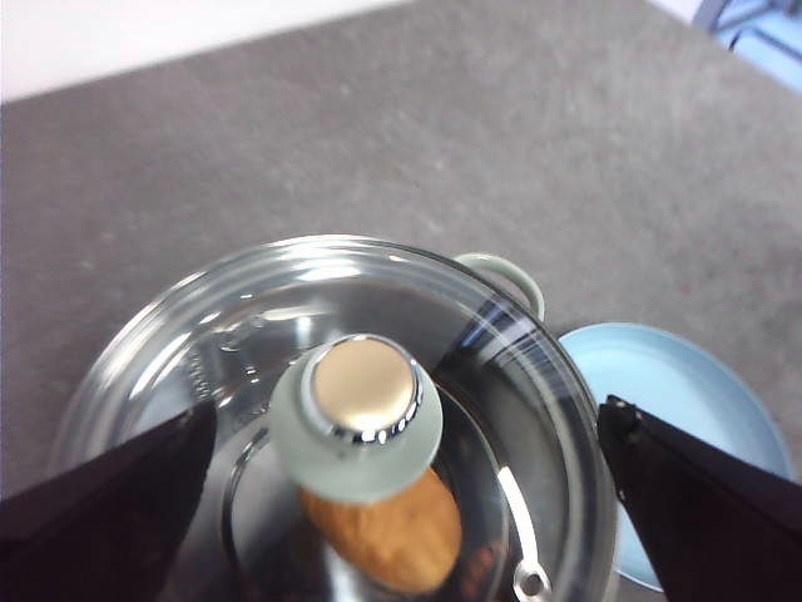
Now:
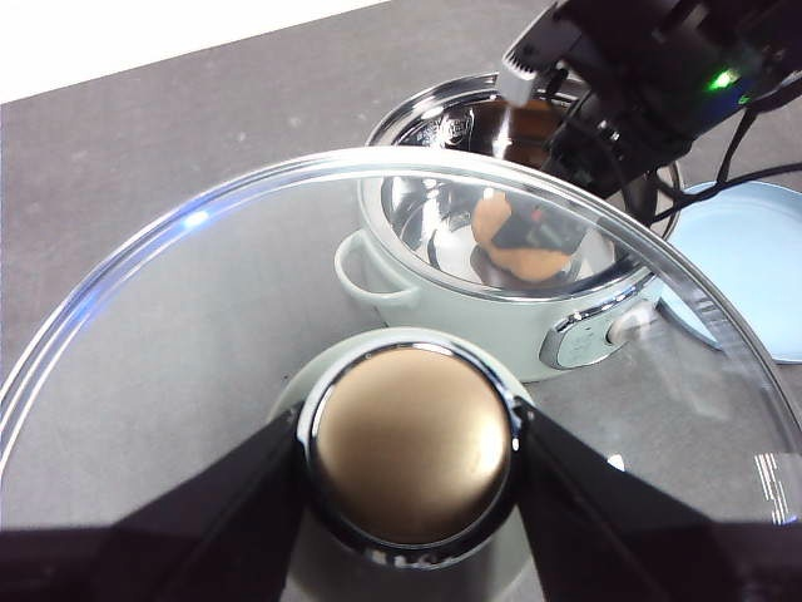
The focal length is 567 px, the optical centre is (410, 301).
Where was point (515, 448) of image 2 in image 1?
on the gripper
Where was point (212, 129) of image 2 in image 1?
out of view
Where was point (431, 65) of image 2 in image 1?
[190, 172]
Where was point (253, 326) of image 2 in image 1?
out of view
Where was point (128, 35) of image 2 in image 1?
out of view
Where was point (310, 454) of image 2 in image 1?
on the gripper
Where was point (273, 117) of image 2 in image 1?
out of view
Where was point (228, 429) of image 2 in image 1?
out of view
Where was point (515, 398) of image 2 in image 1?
moved
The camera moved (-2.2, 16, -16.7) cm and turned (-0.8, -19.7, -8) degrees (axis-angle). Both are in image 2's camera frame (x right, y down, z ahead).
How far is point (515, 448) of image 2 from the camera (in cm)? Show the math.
In image 1: it moves with the camera, so can't triangulate
Depth by eye ≈ 11.3 cm
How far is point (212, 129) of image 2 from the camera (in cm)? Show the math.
In image 1: out of view, so can't triangulate
Depth by eye ≈ 68.5 cm
